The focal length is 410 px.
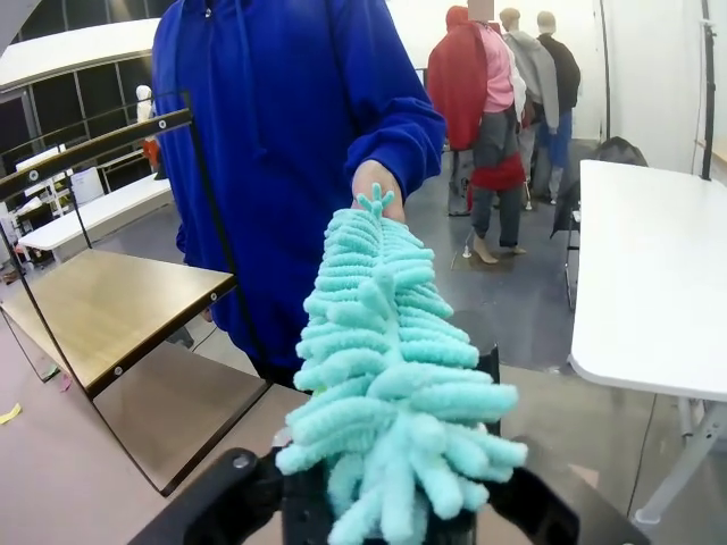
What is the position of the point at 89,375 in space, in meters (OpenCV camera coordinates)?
(-0.240, 0.082, 0.295)

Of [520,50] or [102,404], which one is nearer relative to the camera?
[102,404]

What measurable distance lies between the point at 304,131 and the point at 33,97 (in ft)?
22.973

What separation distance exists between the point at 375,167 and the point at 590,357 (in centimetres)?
36.4

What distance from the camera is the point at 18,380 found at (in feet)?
1.806

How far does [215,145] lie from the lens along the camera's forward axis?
564mm

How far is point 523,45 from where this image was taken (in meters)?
2.494

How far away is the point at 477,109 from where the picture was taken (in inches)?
77.96

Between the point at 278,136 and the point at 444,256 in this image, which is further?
the point at 444,256

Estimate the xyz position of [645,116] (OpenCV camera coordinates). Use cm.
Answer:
(229.7, -134.4, 257.7)

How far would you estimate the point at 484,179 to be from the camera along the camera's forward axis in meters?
2.180

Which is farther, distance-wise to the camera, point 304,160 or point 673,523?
point 673,523

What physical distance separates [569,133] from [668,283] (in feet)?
9.214

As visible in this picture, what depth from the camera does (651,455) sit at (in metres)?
1.098

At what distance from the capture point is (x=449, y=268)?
2486 millimetres

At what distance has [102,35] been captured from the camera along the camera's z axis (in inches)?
193.30

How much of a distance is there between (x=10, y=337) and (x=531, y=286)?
2312mm

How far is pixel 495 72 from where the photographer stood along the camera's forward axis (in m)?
1.919

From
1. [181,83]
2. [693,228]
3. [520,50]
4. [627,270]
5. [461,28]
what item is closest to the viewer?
[181,83]

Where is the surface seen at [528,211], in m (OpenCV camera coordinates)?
(1.347, -0.568, 3.125)

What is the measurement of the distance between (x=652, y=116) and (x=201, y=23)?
3.423m

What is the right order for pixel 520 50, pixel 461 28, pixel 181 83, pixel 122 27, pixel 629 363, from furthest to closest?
pixel 122 27, pixel 520 50, pixel 461 28, pixel 181 83, pixel 629 363

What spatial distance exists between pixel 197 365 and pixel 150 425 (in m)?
0.127
